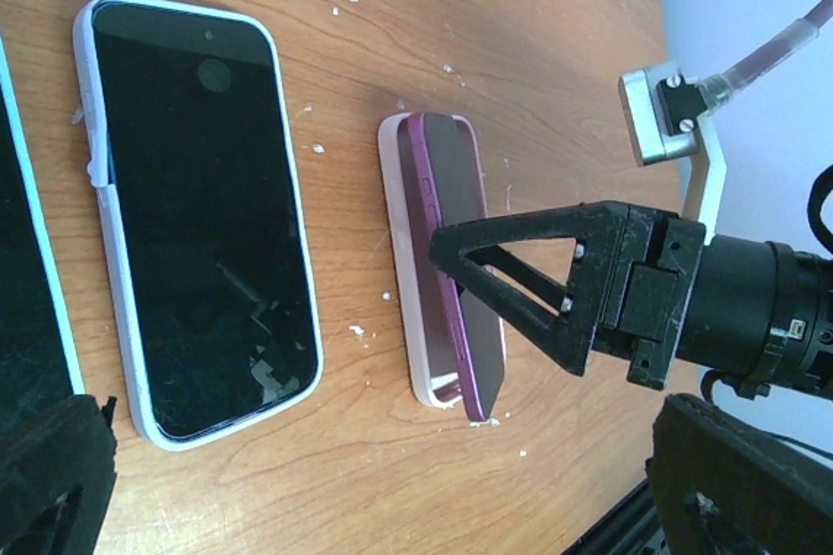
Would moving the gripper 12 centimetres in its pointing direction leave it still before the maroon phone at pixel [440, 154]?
Yes.

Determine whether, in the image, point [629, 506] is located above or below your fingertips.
Below.

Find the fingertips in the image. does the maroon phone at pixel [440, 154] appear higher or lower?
Higher.

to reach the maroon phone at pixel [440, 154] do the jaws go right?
Yes.

